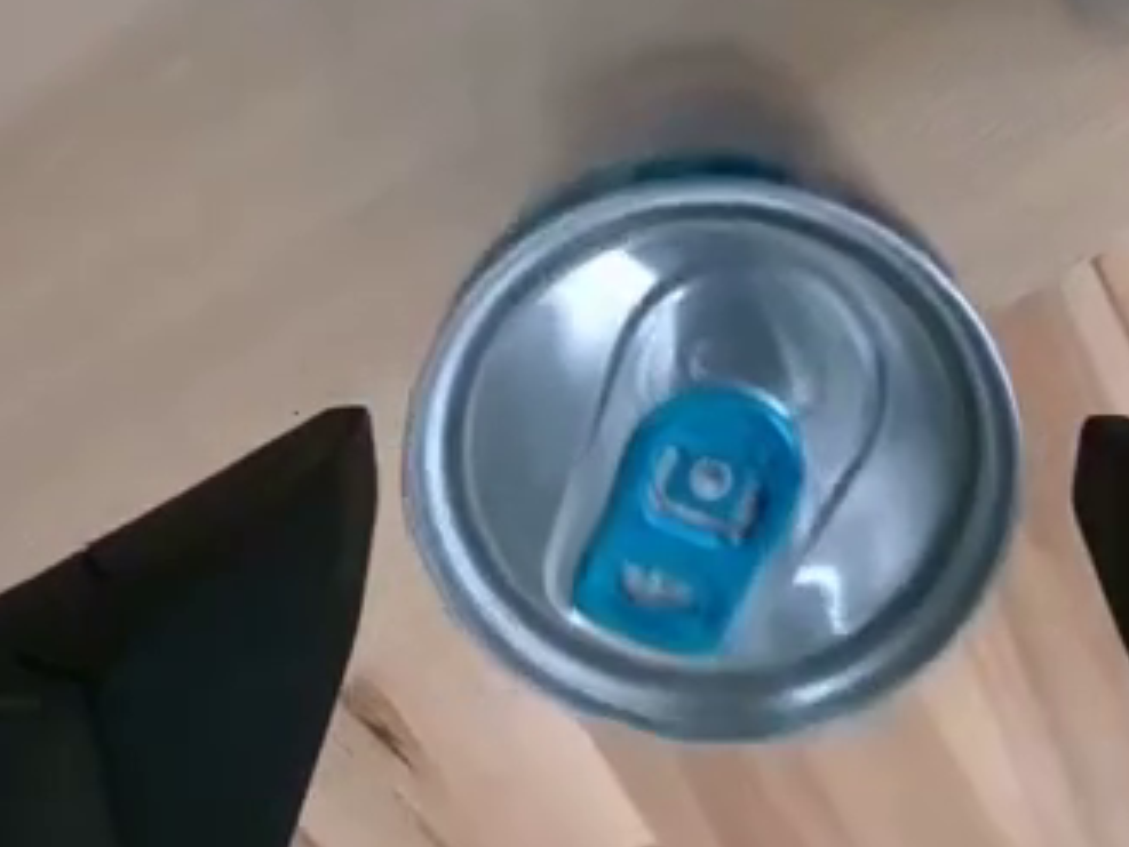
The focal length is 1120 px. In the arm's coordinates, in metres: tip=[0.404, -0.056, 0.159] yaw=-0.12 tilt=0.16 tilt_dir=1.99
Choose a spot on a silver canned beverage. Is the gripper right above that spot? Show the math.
Silver canned beverage: at (715, 420)
Where the gripper would land: (757, 453)
Error right in the picture ≈ -0.003 m
Error up in the picture ≈ 0.009 m
Picture right, in the arm's axes = (cos(yaw), sin(yaw)) = (cos(-0.12), sin(-0.12)) = (0.993, -0.120)
Picture up, in the arm's axes = (-sin(yaw), cos(yaw)) = (0.120, 0.993)
Move = error right · picture right + error up · picture up = -0.003 · (0.993, -0.120) + 0.009 · (0.120, 0.993) = (-0.002, 0.009) m
New position = tip + move = (0.404, -0.056) + (-0.002, 0.009) = (0.402, -0.047) m
Length of the move = √((-0.002)² + 0.009²) = 0.009 m
Lined up (within 0.02 m)? 0.009 < 0.02, so yes
